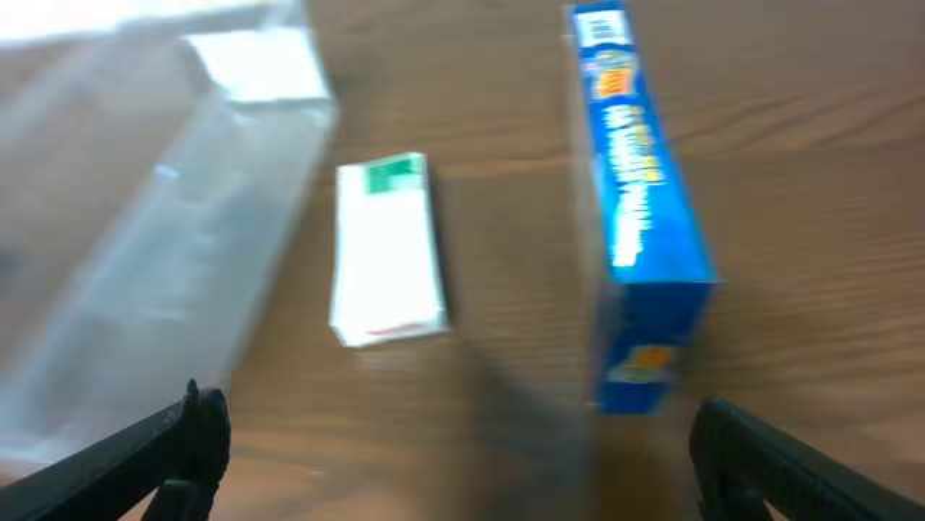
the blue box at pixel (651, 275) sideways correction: right by 5.1 cm
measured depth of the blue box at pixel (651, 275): 12.4 cm
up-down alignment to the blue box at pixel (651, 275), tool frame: up by 1.6 cm
